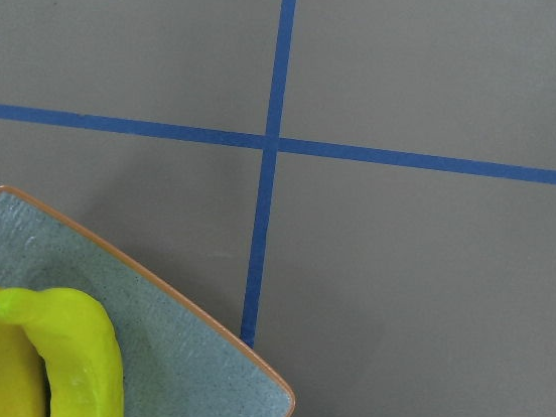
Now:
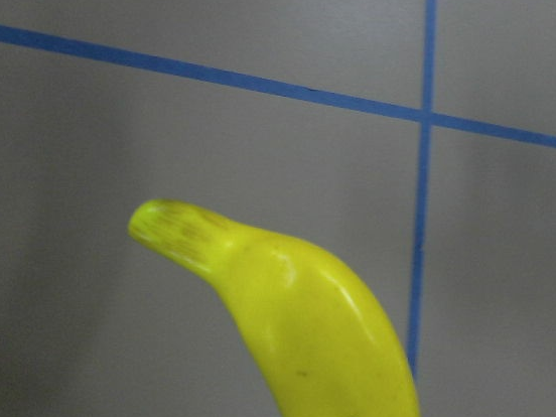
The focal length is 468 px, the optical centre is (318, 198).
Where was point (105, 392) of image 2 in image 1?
out of view
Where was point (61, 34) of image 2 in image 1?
[466, 158]
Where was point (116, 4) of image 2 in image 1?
[507, 127]
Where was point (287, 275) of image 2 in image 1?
out of view
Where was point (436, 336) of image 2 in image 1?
out of view
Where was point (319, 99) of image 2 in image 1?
out of view
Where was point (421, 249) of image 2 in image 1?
out of view
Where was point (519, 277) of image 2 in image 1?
out of view
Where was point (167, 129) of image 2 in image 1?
[553, 235]
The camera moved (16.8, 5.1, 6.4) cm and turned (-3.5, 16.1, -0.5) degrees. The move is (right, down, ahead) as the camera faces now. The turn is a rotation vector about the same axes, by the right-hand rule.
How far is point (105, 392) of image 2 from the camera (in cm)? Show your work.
In image 1: out of view, so can't triangulate
Depth ~ 29.3 cm
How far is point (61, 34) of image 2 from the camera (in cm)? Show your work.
In image 1: (466, 158)
Lens distortion: small
Corrected for the turn = (466, 158) rotated by (3.5, -16.1, 0.5) degrees = (331, 132)
Shift in x = 331 - 61 = 270 px
Pixels from centre = 331 - 318 = 13 px
Depth = (focal length * move right - pixels from centre * move ahead) / shift = (468 * 16.8 - 13 * 6.4) / 270 = (7862.4 - 83.2) / 270 = 7779.2 / 270 = 28.8 cm
